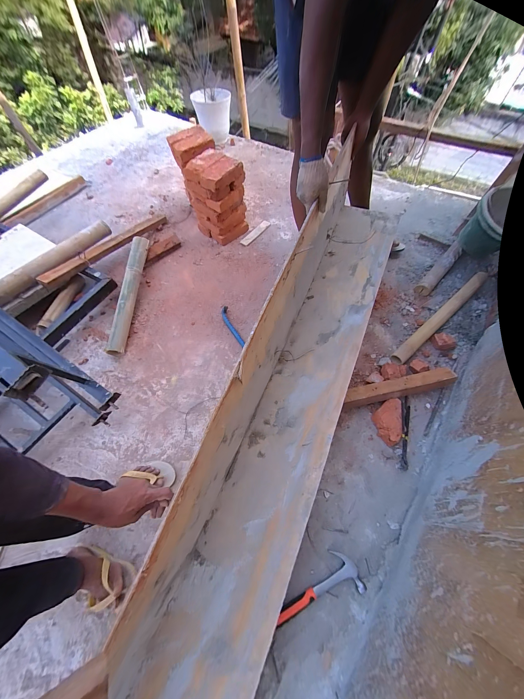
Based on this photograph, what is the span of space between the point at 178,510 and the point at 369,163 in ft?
5.212

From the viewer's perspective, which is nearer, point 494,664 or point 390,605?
point 494,664

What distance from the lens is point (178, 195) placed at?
58.43 inches

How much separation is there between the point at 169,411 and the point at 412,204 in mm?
1780

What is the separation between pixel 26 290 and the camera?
37.35 inches

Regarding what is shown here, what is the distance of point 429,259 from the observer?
1155mm

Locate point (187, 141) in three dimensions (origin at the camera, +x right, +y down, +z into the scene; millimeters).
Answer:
(-346, -967, 1092)

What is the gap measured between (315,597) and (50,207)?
83.54 inches

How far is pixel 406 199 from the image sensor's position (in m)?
1.449

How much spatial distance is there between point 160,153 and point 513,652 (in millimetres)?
2415

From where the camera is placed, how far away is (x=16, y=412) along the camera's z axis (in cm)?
79.1

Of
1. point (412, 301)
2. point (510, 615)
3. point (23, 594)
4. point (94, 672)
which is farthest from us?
point (412, 301)

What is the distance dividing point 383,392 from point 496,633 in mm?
546

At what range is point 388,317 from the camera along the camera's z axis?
3.426ft

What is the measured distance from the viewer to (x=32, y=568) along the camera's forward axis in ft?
1.749

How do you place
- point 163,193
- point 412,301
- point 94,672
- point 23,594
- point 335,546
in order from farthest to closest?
point 163,193, point 412,301, point 335,546, point 23,594, point 94,672

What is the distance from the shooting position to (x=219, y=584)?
23.07 inches

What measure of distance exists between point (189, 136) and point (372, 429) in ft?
4.887

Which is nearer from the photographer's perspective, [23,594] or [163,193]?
[23,594]

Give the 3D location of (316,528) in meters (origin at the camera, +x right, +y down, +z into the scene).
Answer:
(0.167, 0.542, 0.712)

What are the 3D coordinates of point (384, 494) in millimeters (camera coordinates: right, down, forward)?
(382, 449, 729)

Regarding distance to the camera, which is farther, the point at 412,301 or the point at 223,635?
the point at 412,301

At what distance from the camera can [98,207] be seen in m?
1.360
